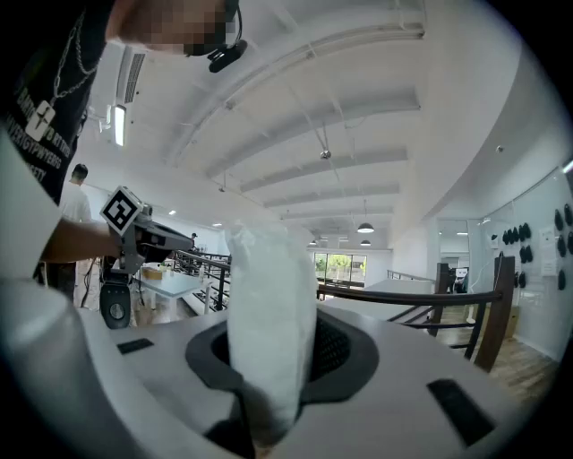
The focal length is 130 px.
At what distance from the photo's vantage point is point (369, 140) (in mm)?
2309

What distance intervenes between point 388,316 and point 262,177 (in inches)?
185.88

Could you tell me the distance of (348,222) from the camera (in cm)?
628.0

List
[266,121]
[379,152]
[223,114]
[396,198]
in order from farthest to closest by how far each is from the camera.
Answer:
[396,198], [379,152], [266,121], [223,114]

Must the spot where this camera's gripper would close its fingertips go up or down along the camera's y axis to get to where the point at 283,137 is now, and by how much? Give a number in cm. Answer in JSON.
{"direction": "up", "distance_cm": 194.6}

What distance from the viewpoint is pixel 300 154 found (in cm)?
310.8

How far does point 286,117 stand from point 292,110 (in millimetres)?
194

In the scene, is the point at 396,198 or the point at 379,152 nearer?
the point at 379,152

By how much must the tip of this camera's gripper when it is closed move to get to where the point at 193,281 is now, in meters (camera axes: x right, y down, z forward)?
(-1.170, 0.572, 1.361)

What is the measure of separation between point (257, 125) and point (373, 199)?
4.453 metres

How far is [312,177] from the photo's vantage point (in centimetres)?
398.3

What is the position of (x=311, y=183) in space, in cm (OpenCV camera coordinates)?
(80.2, -162.9, 430.7)

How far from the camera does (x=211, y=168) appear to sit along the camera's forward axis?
3.693 meters

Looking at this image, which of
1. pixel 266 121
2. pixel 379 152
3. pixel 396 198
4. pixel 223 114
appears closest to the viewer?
pixel 223 114

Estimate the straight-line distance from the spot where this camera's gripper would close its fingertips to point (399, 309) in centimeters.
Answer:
257.8

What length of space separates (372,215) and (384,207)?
659mm

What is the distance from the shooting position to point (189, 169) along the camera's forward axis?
11.809 feet

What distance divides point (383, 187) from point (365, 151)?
5.776 ft

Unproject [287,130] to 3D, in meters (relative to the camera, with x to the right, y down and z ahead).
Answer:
(0.019, -2.028, 2.327)

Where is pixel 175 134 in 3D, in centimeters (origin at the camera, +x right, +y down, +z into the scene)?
(-235.8, -207.5, 202.8)

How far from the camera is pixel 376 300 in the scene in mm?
785

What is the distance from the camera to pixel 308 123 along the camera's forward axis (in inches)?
83.33

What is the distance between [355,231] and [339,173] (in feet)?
12.297

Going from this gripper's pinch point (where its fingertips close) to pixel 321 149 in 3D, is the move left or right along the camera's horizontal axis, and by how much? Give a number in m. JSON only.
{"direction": "right", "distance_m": 0.827}

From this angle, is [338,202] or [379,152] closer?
[379,152]

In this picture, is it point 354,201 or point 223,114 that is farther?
point 354,201

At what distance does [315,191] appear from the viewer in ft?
15.716
